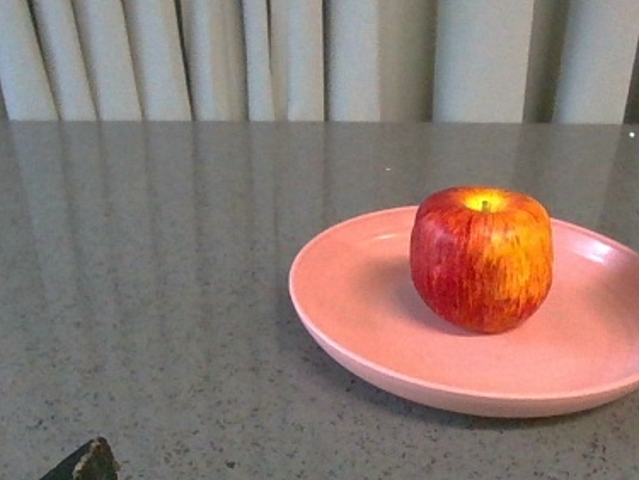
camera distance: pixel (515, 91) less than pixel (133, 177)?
Nope
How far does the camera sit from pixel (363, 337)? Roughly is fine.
0.33 m
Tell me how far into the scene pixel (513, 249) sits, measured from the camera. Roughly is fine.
0.31 m
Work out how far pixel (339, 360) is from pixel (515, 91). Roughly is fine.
0.52 m
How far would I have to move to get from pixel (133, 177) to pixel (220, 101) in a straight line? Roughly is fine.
0.19 m
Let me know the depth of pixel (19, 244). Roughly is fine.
0.45 m
